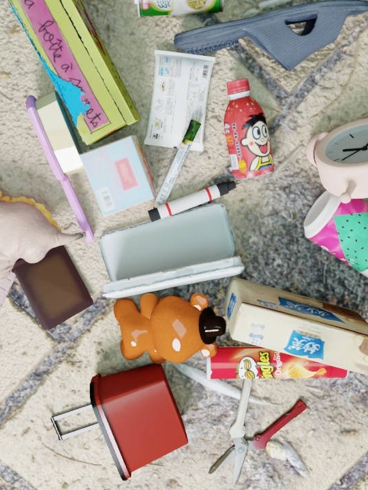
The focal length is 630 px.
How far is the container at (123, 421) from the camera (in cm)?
95.7
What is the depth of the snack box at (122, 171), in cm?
89.3
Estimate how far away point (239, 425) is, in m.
0.999
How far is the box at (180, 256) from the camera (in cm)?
91.1
